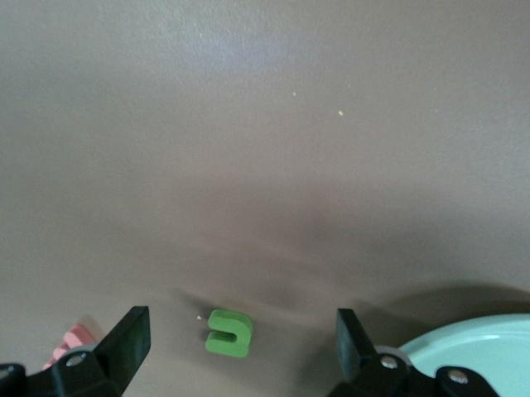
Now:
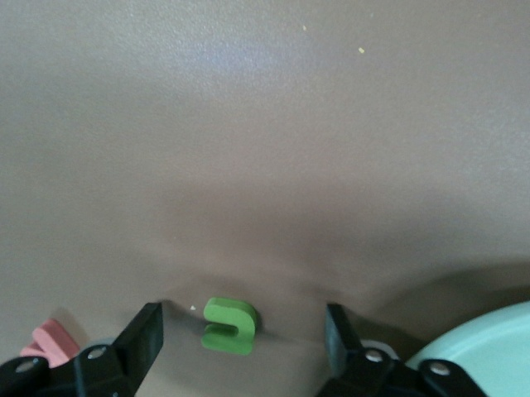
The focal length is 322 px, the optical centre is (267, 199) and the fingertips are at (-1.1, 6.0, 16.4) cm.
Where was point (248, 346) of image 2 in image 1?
[245, 350]
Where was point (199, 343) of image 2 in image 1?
[203, 346]
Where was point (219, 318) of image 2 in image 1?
[220, 327]
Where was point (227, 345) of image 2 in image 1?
[227, 349]
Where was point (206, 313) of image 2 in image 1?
[210, 322]
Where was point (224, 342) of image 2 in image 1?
[224, 347]
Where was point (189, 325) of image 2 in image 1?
[195, 330]
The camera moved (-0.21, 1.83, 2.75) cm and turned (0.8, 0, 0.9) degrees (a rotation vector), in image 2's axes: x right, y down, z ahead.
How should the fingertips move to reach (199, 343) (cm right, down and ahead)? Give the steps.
Match in image 1: (203, 346)
Lens distortion: small
Without the rotation = (203, 346) rotated by (-0.8, 0, -0.9) degrees = (205, 352)
Disparity in y = 352 - 343 = 9 px, too small to triangulate
Depth by eye ~ 15.4 cm
Right of the camera = (x - centre x) * depth / focal length = (199 - 267) * 15.4 / 322 = -3.3 cm
Down from the camera = (y - centre y) * depth / focal length = (343 - 199) * 15.4 / 322 = 6.9 cm
From the fingertips = (right, down, depth) - fingertips = (-3.3, 6.9, 15.4) - (-1.1, 6.0, 16.4) = (-2.2, 0.9, -1.0) cm
If I closed now, would that point be between the fingertips? maybe
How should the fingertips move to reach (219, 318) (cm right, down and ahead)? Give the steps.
Match in image 1: (220, 327)
Lens distortion: small, but the parallax is too slight for a reliable depth
Depth by eye ~ 14.5 cm
Right of the camera = (x - centre x) * depth / focal length = (219 - 267) * 14.5 / 322 = -2.2 cm
Down from the camera = (y - centre y) * depth / focal length = (318 - 199) * 14.5 / 322 = 5.4 cm
From the fingertips = (right, down, depth) - fingertips = (-2.2, 5.4, 14.5) - (-1.1, 6.0, 16.4) = (-1.1, -0.6, -1.9) cm
If I closed now, would that point be between the fingertips? yes
